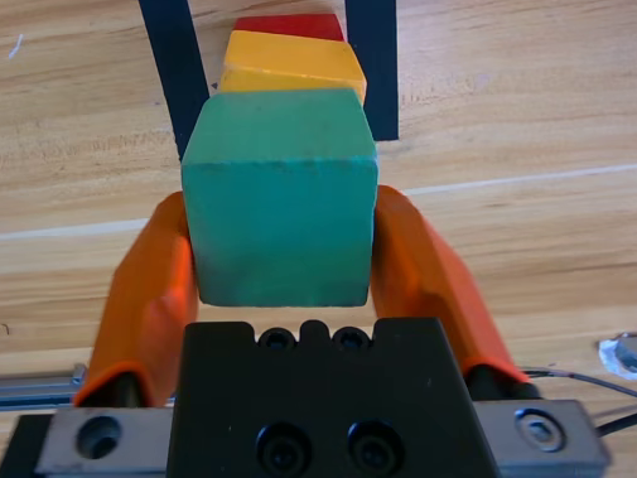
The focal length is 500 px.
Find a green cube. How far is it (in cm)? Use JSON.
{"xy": [280, 163], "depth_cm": 10.0}
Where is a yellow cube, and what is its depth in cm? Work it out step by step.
Pixel: (264, 62)
Opposite edges: (225, 60), (361, 71)
Size in the image = √((361 − 225)² + (71 − 60)²) = 136 px
True size ≈ 4.0 cm
Depth = focal length × true size ÷ size in the image = 500 × 4.0 ÷ 136 = 14.7 cm
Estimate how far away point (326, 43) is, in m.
0.164
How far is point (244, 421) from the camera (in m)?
0.063
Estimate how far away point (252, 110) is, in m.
0.121
